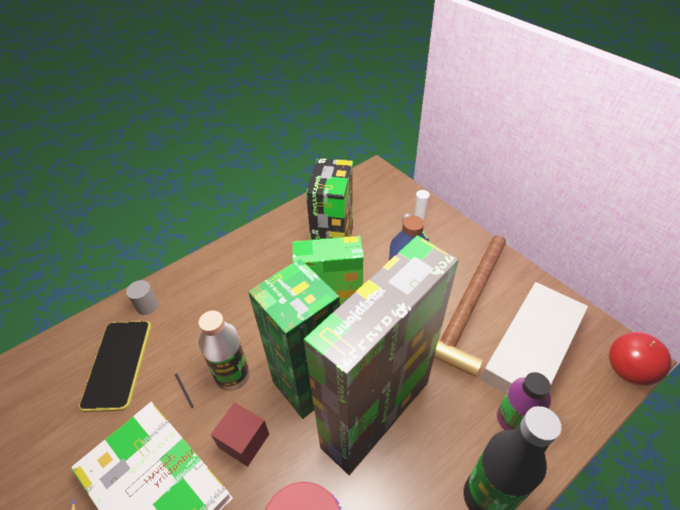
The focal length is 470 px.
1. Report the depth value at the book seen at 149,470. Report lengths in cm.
59.9 centimeters
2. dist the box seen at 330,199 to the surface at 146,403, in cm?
40.7 centimeters
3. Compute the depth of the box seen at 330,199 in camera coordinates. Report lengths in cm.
74.3 centimeters
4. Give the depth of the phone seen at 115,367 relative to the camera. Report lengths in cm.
71.3 centimeters
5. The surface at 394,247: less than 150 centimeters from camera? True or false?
true
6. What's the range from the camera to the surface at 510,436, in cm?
46.5 centimeters
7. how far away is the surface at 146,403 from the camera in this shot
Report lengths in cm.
68.3 centimeters
